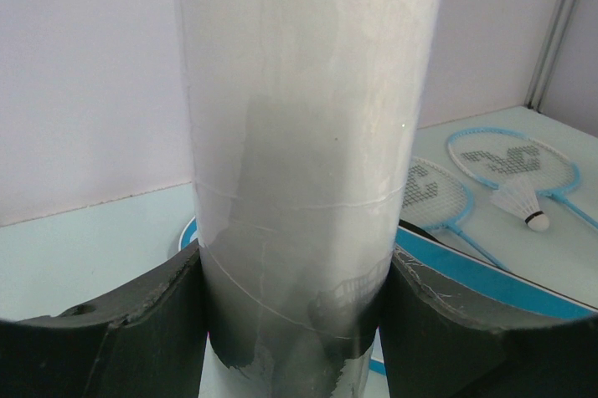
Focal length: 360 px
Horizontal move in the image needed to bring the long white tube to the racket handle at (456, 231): right.
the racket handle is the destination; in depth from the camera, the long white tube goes farther
